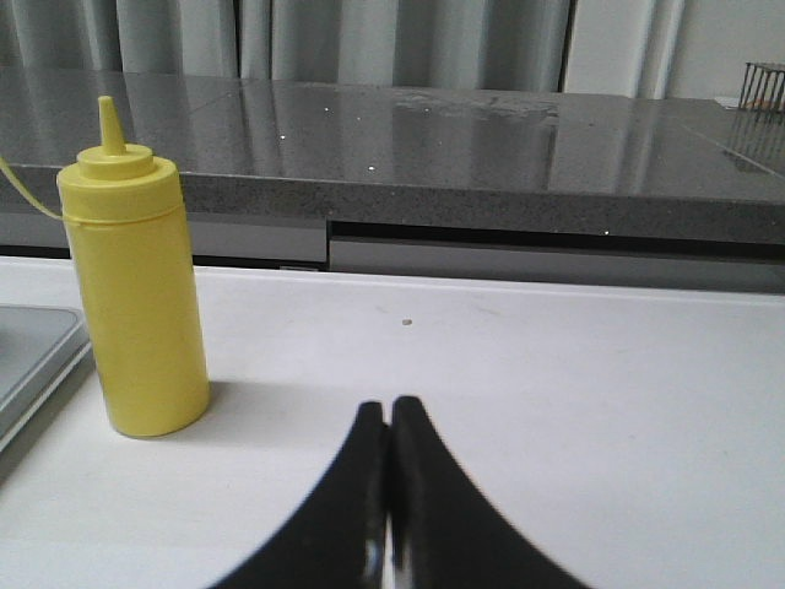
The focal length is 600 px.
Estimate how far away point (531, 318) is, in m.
0.53
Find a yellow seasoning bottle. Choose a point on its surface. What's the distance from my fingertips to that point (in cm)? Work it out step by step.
Where the fingertips would meet: pixel (403, 445), depth ≈ 11.7 cm
Yellow seasoning bottle: pixel (133, 295), depth ≈ 32.6 cm
Forward = object depth - fingertip depth = 32.6 - 11.7 = 20.9 cm
Right of the fingertips ≈ -14.0 cm
Down from the fingertips ≈ -2.4 cm
Distance = sqrt(forward^2 + right^2 + down^2) = sqrt(20.9^2 + (-14.0)^2 + (-2.4)^2) = 25.3 cm
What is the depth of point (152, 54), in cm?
112.9
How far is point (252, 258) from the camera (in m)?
0.62
